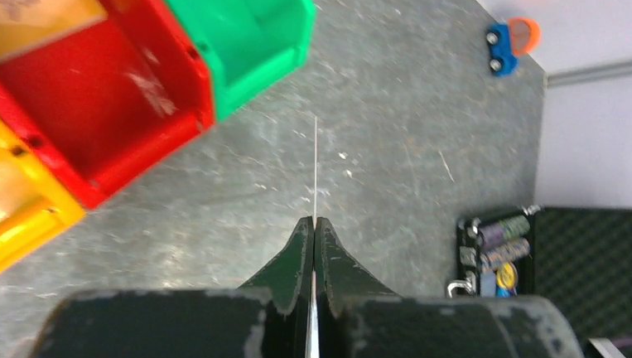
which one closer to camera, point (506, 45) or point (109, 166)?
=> point (109, 166)
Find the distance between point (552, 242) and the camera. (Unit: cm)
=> approximately 70.5 cm
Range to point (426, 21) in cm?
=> approximately 55.1 cm
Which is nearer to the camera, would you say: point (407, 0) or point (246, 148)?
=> point (246, 148)
